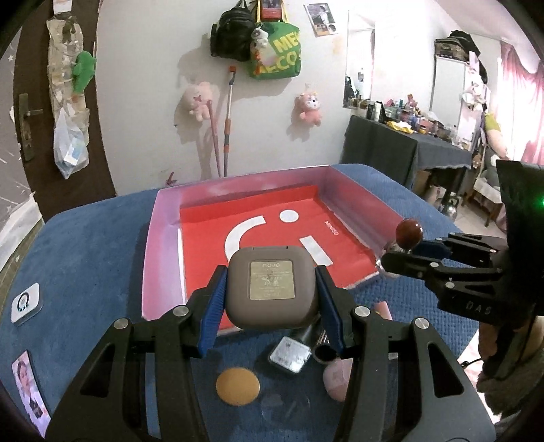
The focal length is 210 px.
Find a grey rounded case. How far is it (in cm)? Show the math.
Position in the image: (271, 288)
Edge pixels: (226, 289), (315, 286)
Apparent span = sqrt((315 - 226)**2 + (289 - 286)**2) = 89 px
True span ~ 4.5 cm
Distance = focal length * true span / apparent span = 210 * 4.5 / 89 = 10.6 cm
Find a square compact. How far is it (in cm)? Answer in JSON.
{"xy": [289, 355], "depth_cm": 15.7}
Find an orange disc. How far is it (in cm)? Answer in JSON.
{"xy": [237, 386], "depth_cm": 13.2}
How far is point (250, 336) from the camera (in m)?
0.19
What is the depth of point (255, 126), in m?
1.32
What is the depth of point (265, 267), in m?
0.11
